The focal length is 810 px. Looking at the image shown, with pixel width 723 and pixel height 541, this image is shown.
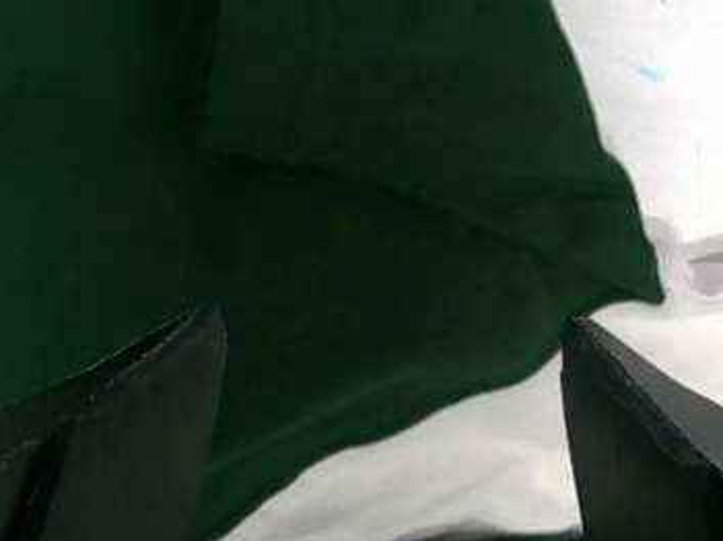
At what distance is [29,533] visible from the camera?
3.22 inches

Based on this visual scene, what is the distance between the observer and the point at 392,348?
0.229 meters

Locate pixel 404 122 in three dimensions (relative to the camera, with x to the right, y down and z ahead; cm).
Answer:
(1.1, -3.7, 20.2)

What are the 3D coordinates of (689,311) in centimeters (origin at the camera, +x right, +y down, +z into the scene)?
(11.8, 1.5, 28.3)

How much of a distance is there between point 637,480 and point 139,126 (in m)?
0.140

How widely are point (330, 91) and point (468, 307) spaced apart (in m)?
0.078

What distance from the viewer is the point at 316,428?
23.6 cm

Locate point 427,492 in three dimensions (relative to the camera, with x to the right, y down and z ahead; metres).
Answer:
(0.022, 0.072, 0.265)

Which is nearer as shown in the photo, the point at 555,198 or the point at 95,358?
the point at 95,358

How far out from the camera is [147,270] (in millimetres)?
205

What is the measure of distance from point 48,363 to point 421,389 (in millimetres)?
101

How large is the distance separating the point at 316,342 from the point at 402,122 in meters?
0.065

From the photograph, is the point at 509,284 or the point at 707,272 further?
the point at 707,272

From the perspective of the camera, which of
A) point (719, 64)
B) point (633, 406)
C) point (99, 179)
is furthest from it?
point (719, 64)

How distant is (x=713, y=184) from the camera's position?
26.8 cm

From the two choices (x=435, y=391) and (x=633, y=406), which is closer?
(x=633, y=406)

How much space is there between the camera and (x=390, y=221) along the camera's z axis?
22.2 centimetres

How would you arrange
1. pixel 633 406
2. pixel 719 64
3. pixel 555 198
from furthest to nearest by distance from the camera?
pixel 719 64
pixel 555 198
pixel 633 406

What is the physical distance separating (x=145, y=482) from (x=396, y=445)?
149mm

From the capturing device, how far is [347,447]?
0.808 feet

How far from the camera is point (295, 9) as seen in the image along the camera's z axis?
18.1 cm

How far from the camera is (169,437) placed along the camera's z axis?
122 mm

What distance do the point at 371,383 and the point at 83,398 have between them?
0.132 meters
